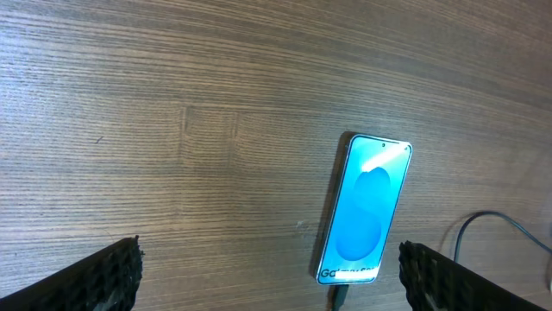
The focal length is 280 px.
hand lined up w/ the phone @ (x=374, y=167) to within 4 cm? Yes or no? No
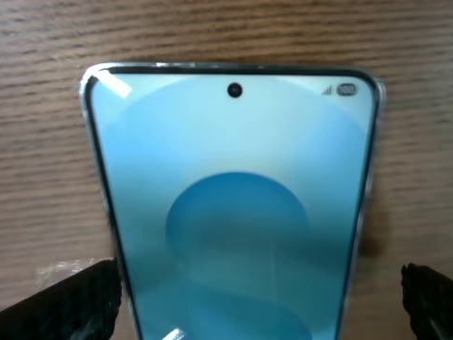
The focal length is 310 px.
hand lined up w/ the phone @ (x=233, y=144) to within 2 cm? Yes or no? No
